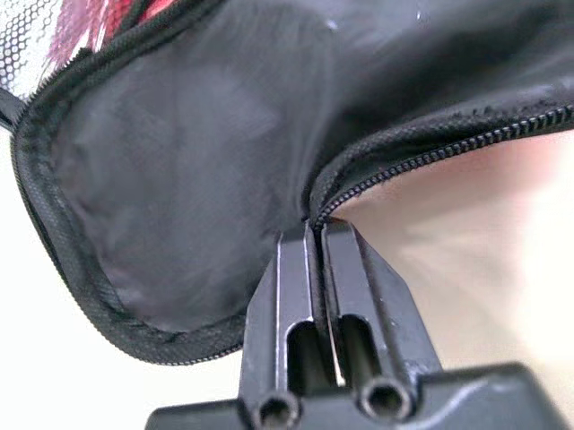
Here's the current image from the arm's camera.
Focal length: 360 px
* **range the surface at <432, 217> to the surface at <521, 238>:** 0.024 meters
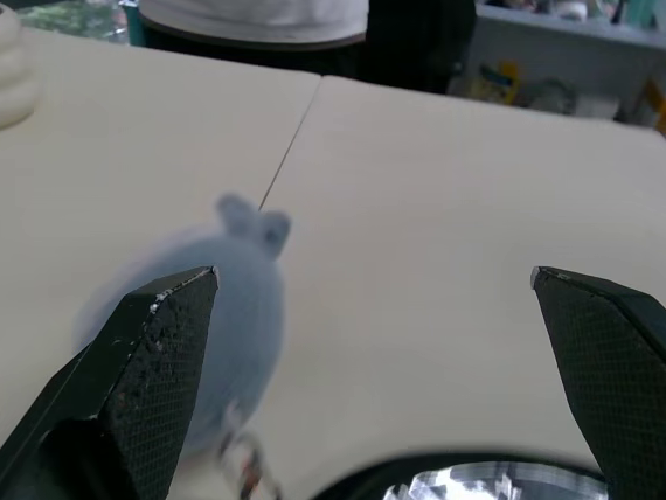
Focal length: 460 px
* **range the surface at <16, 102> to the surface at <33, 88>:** 0.026 meters
